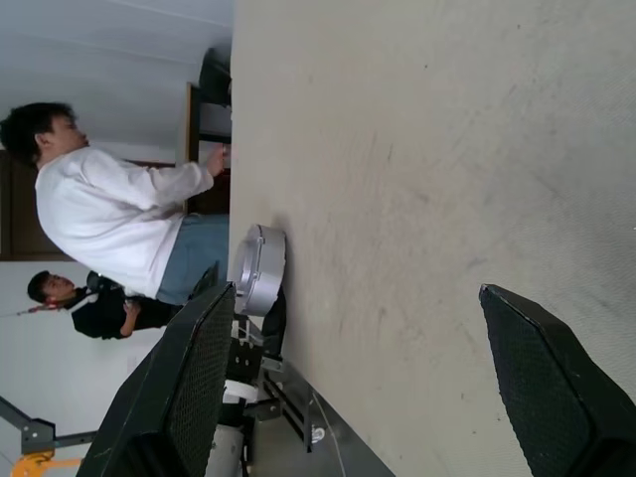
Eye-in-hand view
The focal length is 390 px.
Camera-to-housing at pixel column 259, row 268 range? Roughly is fine. Tell me briefly.

Somewhere near 374mm.

Find out if the surface at column 485, row 165 is farther than 70mm from the camera
Yes or no?

yes

please estimate depth for the surface at column 424, row 281
Roughly is fine. Tell me briefly.

Around 205mm.

Is the surface at column 436, row 282 farther from the camera than the surface at column 393, row 285, or is it the other way around? Tell me briefly.

That would be the surface at column 393, row 285.

Say the depth of the surface at column 470, row 221. Roughly is fine. Tell me briefly.

It's roughly 174mm from the lens.

